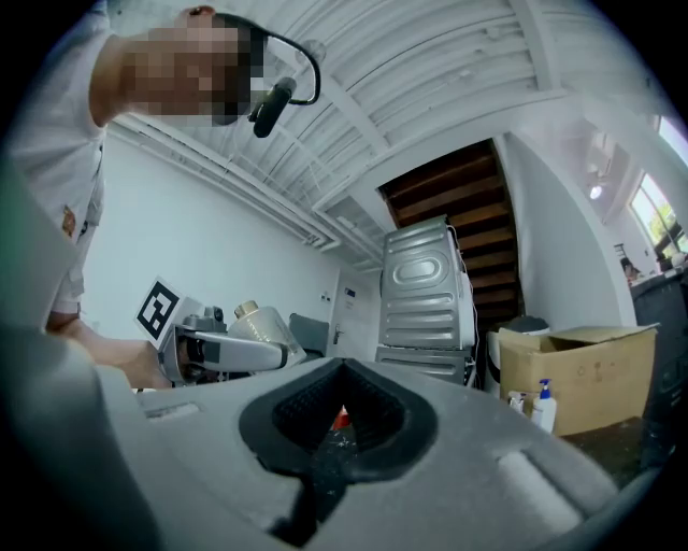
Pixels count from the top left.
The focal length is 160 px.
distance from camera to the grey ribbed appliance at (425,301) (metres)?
It's roughly 0.87 metres from the lens.
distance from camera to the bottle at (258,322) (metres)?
It's roughly 0.16 metres from the lens.
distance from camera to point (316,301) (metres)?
It's roughly 2.50 metres from the lens.
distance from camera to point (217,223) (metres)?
It's roughly 1.64 metres from the lens.
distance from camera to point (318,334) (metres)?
It's roughly 2.15 metres from the lens.
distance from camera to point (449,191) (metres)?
It's roughly 1.45 metres from the lens.
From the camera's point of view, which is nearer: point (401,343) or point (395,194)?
point (401,343)
